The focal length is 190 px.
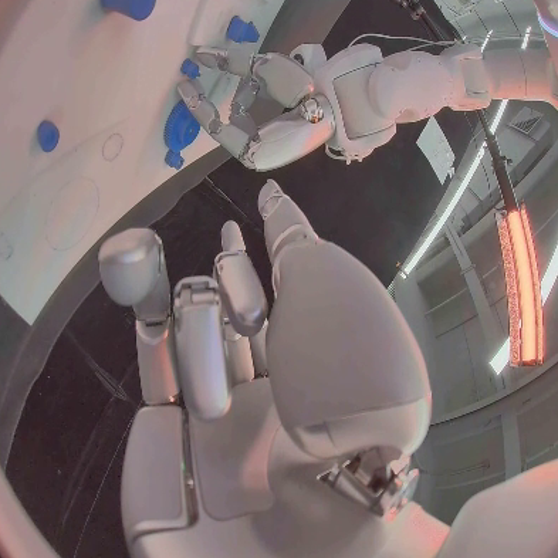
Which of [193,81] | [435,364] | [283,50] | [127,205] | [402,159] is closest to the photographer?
[193,81]

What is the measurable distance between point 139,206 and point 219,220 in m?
0.722

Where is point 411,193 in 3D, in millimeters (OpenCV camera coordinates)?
(778, -393, 920)

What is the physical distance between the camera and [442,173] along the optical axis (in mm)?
852

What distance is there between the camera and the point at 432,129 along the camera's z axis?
29.95 inches

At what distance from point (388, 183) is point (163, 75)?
111.8 centimetres

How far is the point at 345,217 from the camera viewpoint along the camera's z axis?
40.15 inches

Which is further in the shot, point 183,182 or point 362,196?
point 362,196

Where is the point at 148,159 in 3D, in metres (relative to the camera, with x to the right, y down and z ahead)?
(-0.160, -0.112, 0.183)

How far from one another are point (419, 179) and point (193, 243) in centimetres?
126.3

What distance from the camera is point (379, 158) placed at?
0.885m

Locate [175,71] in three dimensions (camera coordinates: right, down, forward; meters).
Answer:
(-0.108, -0.165, 0.132)

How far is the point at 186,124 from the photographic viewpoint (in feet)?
0.607

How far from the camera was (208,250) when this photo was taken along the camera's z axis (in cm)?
84.6

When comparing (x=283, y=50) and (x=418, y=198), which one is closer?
(x=283, y=50)

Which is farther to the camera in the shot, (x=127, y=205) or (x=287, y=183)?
(x=287, y=183)

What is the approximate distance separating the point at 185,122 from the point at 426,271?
3.614m

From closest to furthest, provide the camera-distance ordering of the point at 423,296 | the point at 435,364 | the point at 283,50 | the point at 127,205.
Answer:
the point at 127,205 → the point at 283,50 → the point at 435,364 → the point at 423,296

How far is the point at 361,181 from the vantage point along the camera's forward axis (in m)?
0.940

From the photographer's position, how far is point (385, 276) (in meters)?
1.098

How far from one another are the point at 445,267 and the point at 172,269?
10.967 feet

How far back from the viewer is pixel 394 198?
94.3 cm

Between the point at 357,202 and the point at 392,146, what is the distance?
0.339 m
